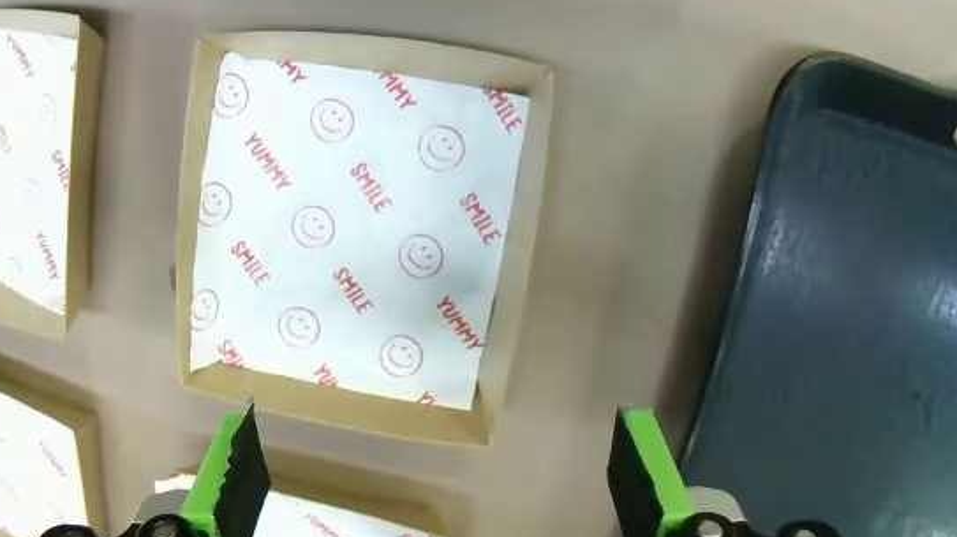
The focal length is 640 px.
Which way should the gripper drift, left or right, to bump into the cardboard box at pixel (288, 397)?
Left.
Which of the image's two halves, left or right, should you print if you want the part of the black tray at pixel (843, 411) out of the print?
Left.
